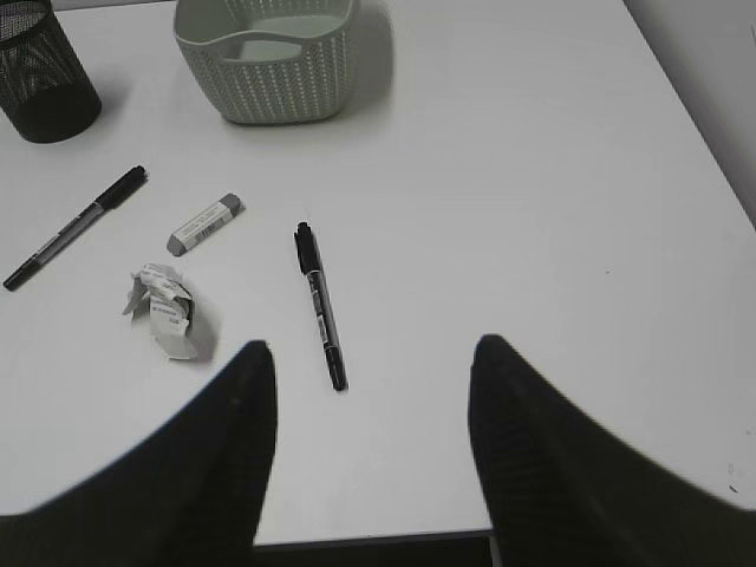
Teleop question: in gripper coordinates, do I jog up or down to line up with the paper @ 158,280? Down.
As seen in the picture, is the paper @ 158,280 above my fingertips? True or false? True.
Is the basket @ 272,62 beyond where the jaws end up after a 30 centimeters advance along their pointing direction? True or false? True.
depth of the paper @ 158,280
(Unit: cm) 37.6 centimeters.
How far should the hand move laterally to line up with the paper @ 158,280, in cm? Left by 13.6 centimeters.
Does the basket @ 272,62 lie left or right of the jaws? Left.
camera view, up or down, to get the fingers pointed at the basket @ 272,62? Up.
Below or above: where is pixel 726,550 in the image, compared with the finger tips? Below.
